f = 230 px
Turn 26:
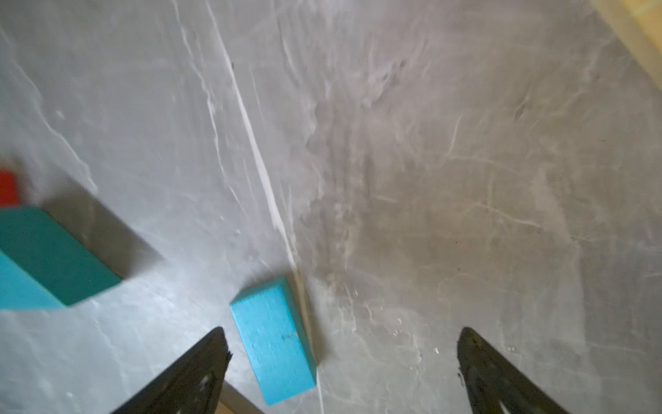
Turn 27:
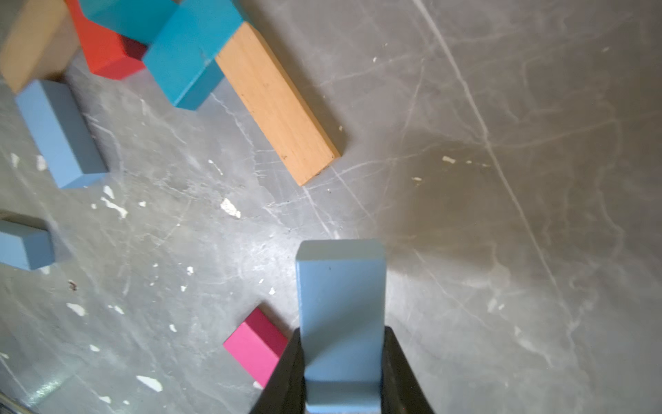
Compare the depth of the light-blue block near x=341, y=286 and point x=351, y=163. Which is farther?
My answer is point x=351, y=163.
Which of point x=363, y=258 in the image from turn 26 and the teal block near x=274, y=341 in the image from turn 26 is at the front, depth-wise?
The teal block near x=274, y=341 in the image from turn 26 is closest.
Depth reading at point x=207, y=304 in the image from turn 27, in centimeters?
The camera is 17.4 centimetres from point x=207, y=304 in the image from turn 27.
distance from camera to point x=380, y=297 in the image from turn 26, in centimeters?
I'd estimate 15.1 centimetres.
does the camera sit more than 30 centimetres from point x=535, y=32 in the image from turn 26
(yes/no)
No.
